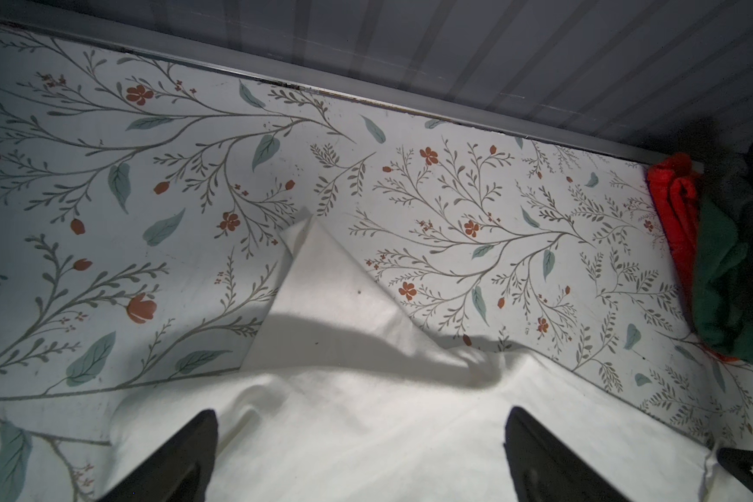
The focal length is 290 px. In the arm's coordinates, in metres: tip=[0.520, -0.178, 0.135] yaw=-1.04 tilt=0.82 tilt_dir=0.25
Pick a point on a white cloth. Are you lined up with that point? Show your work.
White cloth: at (361, 416)
Going straight down, the gripper lands at: (318, 400)
Gap right in the picture ≈ 0.028 m
Gap up in the picture ≈ -0.010 m
Picture right, in the arm's axes = (cos(yaw), sin(yaw)) = (cos(-1.04), sin(-1.04)) = (0.506, -0.862)
Picture up, in the arm's axes = (-sin(yaw), cos(yaw)) = (0.862, 0.506)
Move = gap right · picture right + gap up · picture up = 0.028 · (0.506, -0.862) + (-0.010) · (0.862, 0.506) = (0.006, -0.029) m
Target = tip + move = (0.520, -0.178) + (0.006, -0.029) = (0.526, -0.207) m
Distance to move = √(0.006² + (-0.029)²) = 0.030 m
Lined up (within 0.02 m)? 0.030 ≥ 0.02, so no
